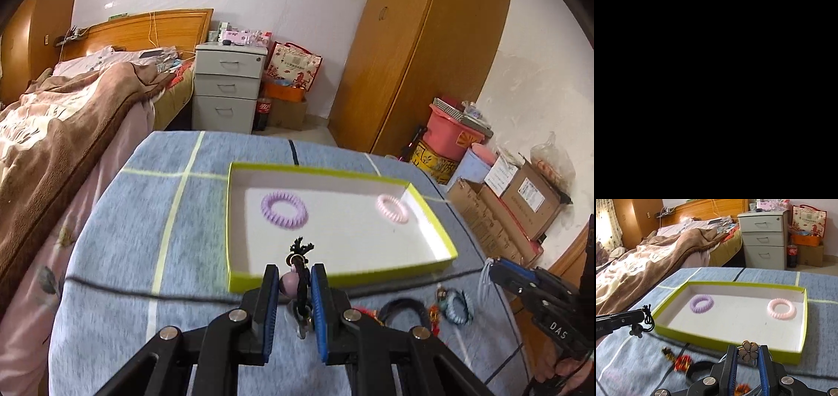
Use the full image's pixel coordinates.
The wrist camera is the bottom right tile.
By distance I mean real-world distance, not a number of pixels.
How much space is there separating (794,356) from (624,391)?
27.9cm

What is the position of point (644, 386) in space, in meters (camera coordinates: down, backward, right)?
(0.137, -0.207, -0.125)

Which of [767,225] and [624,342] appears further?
[767,225]

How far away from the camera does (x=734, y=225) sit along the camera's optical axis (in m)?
1.508

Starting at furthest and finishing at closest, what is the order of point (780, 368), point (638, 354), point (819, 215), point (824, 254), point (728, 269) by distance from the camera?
point (824, 254) → point (819, 215) → point (728, 269) → point (638, 354) → point (780, 368)

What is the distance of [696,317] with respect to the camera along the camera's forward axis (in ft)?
1.035

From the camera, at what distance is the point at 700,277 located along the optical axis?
471 millimetres

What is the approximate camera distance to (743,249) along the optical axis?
56.54 inches

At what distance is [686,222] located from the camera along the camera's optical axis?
185.7cm

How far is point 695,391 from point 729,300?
279mm

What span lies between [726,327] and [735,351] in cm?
17.0

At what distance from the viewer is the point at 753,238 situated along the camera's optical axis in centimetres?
131.7

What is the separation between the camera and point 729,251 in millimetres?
1282

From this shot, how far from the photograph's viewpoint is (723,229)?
1494 mm

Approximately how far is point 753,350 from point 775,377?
0.045 m

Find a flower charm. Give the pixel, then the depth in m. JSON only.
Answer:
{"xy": [749, 352], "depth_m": 0.118}

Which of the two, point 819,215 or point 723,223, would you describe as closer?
point 819,215

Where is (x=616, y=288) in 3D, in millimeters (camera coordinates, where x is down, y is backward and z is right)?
(-57, -712, -535)
